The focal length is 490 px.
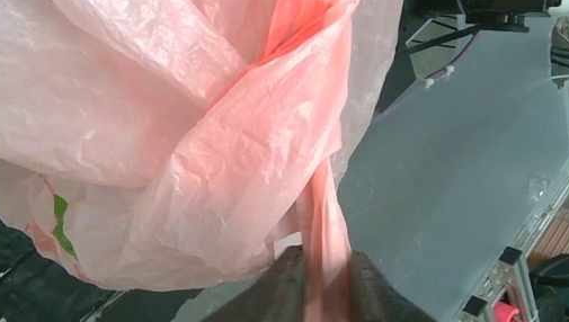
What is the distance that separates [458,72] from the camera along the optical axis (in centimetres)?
57.6

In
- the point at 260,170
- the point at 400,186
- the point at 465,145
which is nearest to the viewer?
the point at 260,170

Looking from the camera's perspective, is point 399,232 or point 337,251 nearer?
point 337,251

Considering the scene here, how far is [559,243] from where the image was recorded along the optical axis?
209.7 cm

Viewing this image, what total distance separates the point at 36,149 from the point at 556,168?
860 millimetres

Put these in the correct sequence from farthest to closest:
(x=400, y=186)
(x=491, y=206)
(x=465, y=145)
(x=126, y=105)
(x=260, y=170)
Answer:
1. (x=491, y=206)
2. (x=465, y=145)
3. (x=400, y=186)
4. (x=126, y=105)
5. (x=260, y=170)

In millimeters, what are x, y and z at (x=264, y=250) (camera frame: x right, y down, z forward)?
(-5, 22, 121)

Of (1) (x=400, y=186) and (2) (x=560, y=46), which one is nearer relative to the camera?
(1) (x=400, y=186)

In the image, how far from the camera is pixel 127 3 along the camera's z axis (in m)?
0.118

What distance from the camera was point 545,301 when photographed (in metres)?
1.263

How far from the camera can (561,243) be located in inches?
82.45

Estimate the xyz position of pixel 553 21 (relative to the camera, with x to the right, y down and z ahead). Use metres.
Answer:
(0.396, -0.205, 0.695)

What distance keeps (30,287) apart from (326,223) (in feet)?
0.915

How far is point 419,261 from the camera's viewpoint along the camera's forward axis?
606mm

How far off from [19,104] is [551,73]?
0.773m

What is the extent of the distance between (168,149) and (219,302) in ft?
1.050

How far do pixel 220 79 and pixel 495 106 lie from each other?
1.975ft

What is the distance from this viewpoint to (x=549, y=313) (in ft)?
4.027

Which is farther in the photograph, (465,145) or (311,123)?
(465,145)

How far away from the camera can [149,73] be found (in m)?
0.128

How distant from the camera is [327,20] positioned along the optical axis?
119 millimetres

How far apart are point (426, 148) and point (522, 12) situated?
0.215 m

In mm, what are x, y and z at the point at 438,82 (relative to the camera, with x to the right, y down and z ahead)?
(179, -90, 556)
